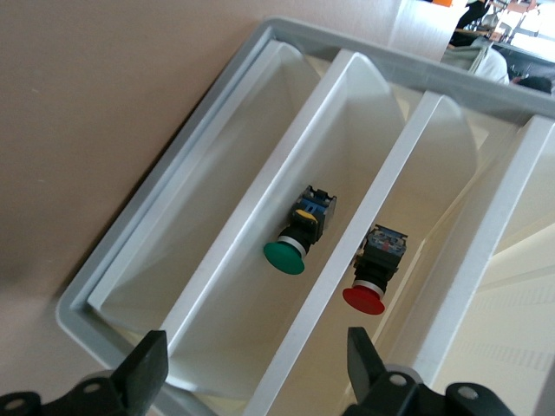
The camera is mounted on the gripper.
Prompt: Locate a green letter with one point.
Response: Not in the image

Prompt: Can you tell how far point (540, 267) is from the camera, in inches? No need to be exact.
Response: 11 inches

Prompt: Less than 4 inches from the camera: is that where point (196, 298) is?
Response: No

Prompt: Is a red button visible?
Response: Yes

